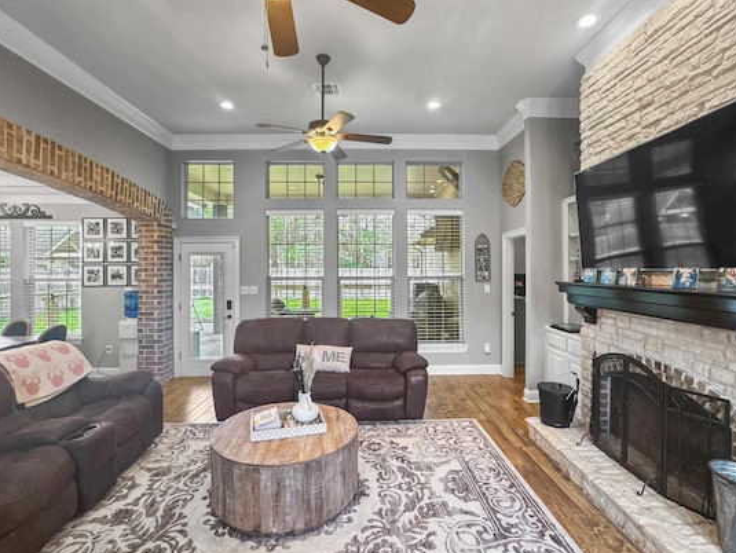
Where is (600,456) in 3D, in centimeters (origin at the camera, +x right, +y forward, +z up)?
(171, 266, -132)

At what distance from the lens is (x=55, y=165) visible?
328cm

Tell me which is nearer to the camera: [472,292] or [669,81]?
[669,81]

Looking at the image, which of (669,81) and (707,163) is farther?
(669,81)

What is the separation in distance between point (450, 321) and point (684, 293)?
11.6 ft

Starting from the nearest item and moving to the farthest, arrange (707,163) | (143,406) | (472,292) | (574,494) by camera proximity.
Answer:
1. (707,163)
2. (574,494)
3. (143,406)
4. (472,292)

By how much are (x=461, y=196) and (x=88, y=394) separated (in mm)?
4927

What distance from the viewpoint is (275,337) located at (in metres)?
4.13

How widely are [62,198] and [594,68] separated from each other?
705cm

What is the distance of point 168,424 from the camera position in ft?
11.8

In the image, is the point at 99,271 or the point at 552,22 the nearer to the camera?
the point at 552,22

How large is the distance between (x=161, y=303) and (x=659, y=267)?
5.41m

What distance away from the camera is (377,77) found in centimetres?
378

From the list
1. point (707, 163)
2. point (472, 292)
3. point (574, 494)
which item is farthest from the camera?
point (472, 292)

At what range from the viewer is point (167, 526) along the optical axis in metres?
2.10

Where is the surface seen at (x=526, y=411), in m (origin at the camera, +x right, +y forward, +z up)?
(1.71, 3.94, -1.47)

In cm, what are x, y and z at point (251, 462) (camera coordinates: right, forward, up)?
(-64, 201, -103)

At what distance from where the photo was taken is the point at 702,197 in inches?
80.0

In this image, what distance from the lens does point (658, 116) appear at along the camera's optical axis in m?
2.55

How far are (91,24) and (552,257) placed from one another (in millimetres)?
4788

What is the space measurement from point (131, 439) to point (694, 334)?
384cm

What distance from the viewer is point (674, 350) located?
2304 mm

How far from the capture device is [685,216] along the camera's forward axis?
2139 millimetres
